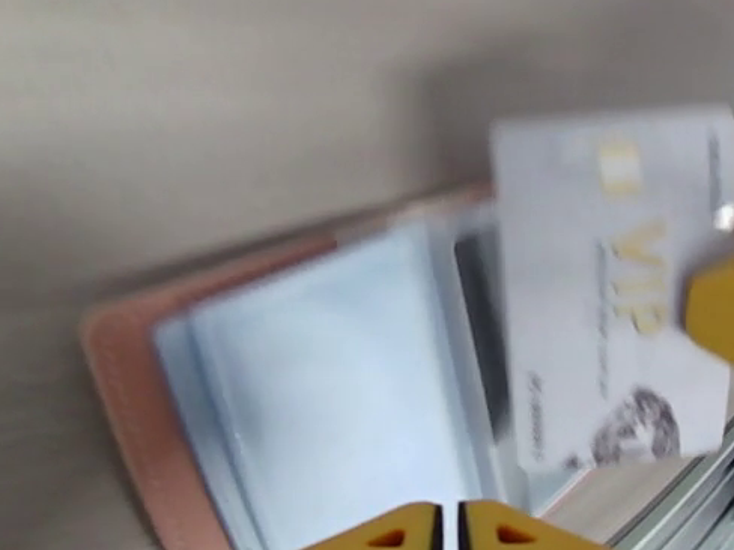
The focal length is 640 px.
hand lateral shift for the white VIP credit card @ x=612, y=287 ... Right: 4 cm.
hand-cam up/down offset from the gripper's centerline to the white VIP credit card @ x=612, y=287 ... Up: 1 cm.
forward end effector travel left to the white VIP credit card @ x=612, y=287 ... 6 cm.
